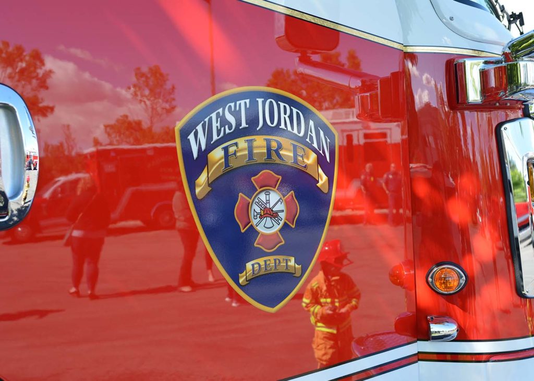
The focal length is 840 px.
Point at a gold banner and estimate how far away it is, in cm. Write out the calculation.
Position in the image: (259, 155)
Endpoints: (207, 162), (316, 155)
Apparent size = √((316 - 207)² + (162 - 155)²) = 109 px
True size ≈ 20.3 cm
Distance from the camera = focal length × true size / apparent size = 840 × 20.3 / 109 = 156.4 cm
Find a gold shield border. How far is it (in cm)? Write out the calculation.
Position in the image: (194, 209)
Endpoints: (237, 87), (274, 311)
Apparent size = √((274 - 237)² + (311 - 87)²) = 227 px
True size ≈ 40.9 cm
Distance from the camera = focal length × true size / apparent size = 840 × 40.9 / 227 = 151.3 cm
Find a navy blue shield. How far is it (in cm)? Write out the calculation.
Position in the image: (259, 187)
Endpoints: (247, 87), (276, 309)
Apparent size = √((276 - 247)² + (309 - 87)²) = 224 px
True size ≈ 41.9 cm
Distance from the camera = focal length × true size / apparent size = 840 × 41.9 / 224 = 157.1 cm
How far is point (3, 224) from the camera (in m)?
1.275
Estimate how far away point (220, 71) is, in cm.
151.9
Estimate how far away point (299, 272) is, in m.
1.616
